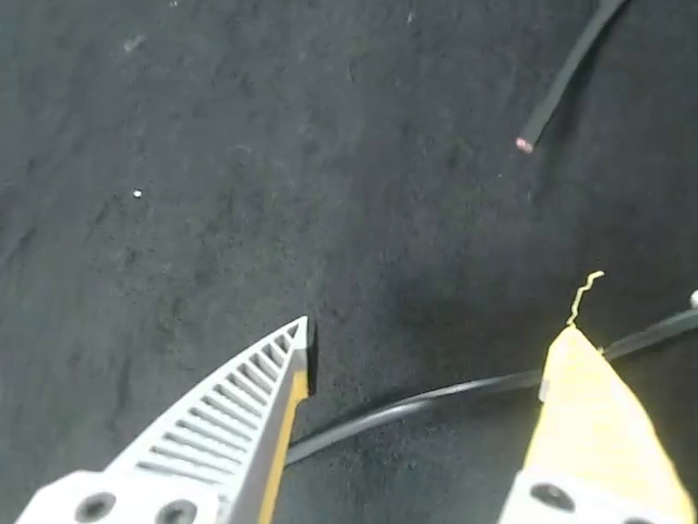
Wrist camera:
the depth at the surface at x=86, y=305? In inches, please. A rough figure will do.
7

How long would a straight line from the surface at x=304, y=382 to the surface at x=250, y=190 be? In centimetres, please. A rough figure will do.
7

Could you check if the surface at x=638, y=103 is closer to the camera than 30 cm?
yes

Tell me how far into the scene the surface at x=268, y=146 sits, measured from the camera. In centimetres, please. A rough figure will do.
16

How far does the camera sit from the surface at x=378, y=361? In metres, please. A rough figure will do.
0.15

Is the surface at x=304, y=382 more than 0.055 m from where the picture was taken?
yes

